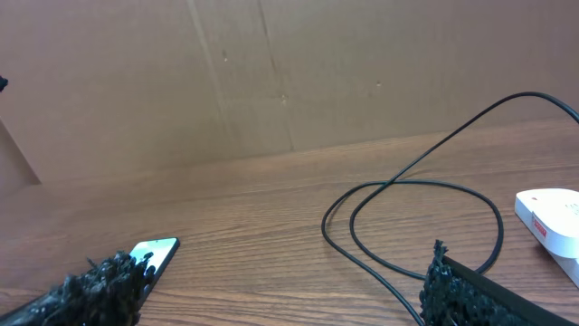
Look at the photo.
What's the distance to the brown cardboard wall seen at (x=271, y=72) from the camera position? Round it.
Roughly 60 cm.
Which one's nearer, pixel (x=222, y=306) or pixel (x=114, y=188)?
Pixel (x=222, y=306).
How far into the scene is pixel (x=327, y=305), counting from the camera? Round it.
Roughly 29 cm.
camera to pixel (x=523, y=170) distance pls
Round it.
Roughly 41 cm.
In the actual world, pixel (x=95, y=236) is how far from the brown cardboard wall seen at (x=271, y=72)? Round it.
Roughly 45 cm.
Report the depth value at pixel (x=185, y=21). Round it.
Roughly 59 cm.
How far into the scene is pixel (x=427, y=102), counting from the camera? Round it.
Roughly 56 cm.
